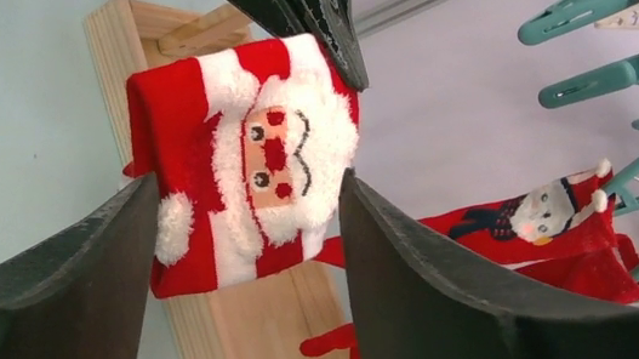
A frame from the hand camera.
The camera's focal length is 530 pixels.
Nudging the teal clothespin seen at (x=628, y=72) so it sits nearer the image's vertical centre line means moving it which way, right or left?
left

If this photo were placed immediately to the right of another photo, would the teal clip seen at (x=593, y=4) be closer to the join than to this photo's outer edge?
no

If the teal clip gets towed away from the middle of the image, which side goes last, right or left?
left

